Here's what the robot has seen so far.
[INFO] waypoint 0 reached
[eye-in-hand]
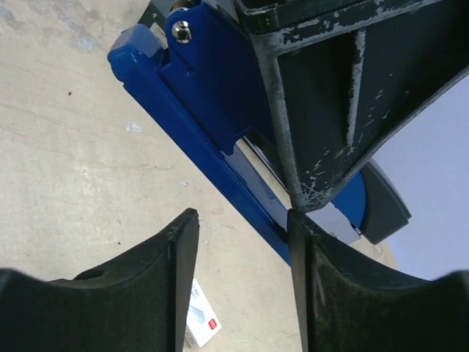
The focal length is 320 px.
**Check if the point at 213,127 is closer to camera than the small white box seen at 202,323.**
yep

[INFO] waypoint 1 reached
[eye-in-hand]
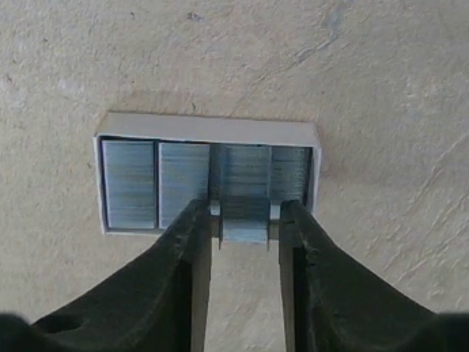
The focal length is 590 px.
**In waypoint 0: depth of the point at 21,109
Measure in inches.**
about 11.3 inches

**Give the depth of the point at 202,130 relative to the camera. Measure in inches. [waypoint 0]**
about 4.3 inches

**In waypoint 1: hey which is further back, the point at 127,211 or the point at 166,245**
the point at 127,211

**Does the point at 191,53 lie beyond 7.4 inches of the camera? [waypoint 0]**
nope

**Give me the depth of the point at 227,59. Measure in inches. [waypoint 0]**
about 3.7 inches

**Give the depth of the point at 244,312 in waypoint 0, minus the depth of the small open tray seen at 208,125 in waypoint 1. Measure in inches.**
7.8 inches

